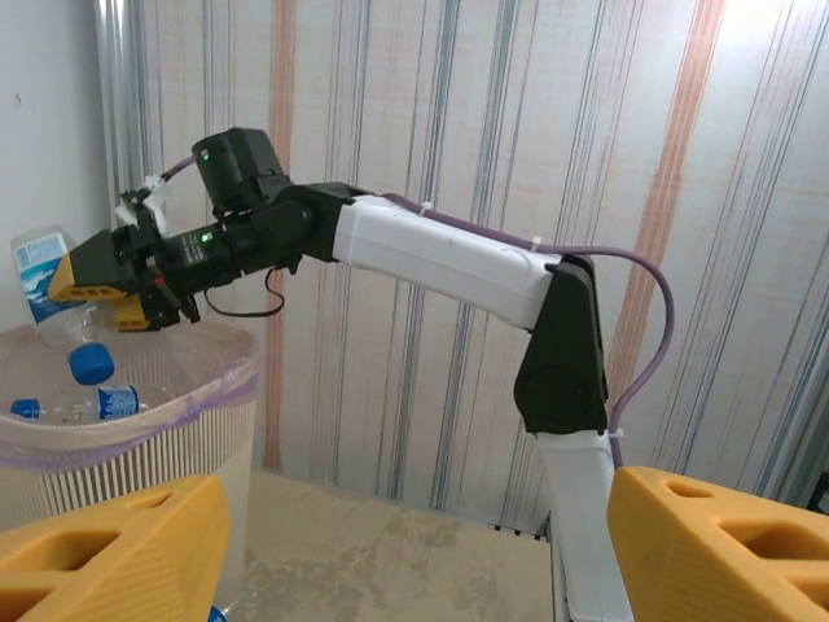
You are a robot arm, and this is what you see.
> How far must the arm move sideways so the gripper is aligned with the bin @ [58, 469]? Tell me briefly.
Estimate: 27.6 centimetres to the left.
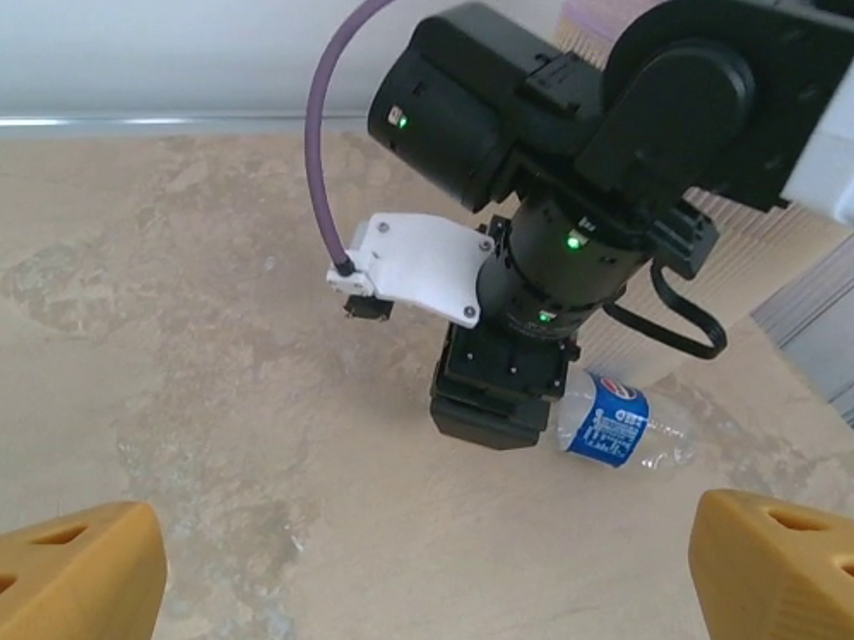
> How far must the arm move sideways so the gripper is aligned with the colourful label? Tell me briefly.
Estimate: 13.2 centimetres to the right.
